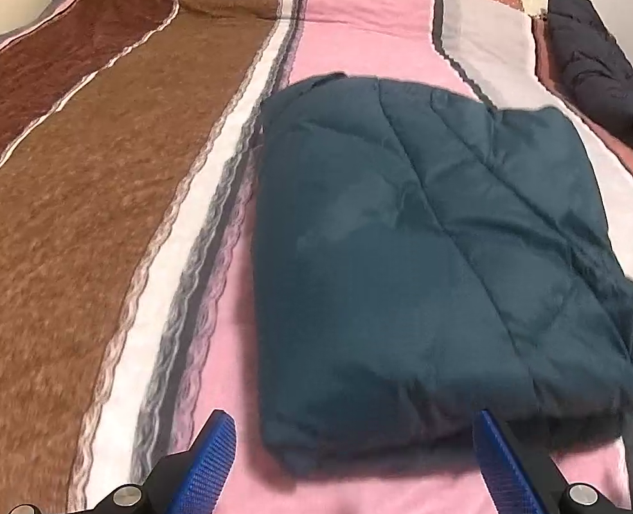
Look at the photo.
The estimated depth of pixel 482,265 from the camera is 0.180m.
As for pixel 62,141 and pixel 144,421, the farther away is pixel 62,141.
The camera's distance to pixel 596,52 comes out to 0.829m.
Of pixel 385,241 and pixel 109,163, the more remote from the camera is pixel 109,163.
